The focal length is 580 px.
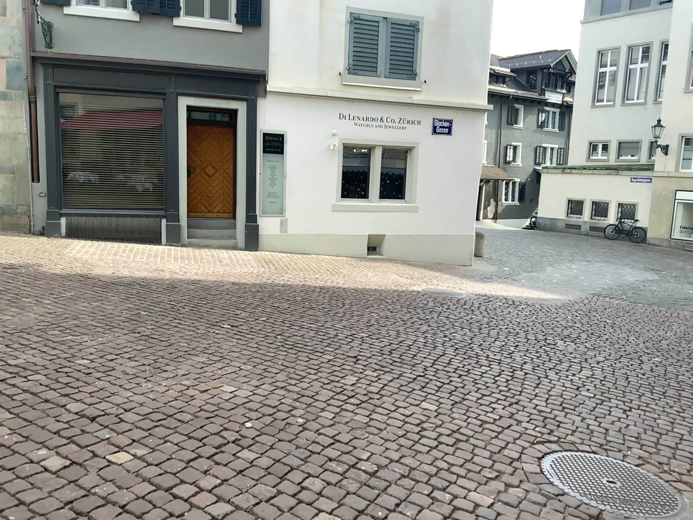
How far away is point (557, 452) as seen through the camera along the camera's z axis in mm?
3453

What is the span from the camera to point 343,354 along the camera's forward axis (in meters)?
4.93

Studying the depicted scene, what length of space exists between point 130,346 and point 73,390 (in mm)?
987

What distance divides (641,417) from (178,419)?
10.7 feet

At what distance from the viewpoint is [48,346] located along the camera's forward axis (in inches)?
164

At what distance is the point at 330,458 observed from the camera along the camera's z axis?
2.98m

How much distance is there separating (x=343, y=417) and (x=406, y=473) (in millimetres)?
712

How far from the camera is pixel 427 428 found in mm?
3545

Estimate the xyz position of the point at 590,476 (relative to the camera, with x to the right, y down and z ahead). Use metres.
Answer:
(1.38, 1.20, 3.20)

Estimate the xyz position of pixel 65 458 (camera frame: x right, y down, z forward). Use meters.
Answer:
(-1.26, 0.90, 2.63)

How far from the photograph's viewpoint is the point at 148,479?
100 inches

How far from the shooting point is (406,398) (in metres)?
4.03

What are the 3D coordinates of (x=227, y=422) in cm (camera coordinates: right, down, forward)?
(-63, 91, 323)

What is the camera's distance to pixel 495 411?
3980 millimetres

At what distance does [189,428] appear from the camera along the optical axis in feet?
10.2
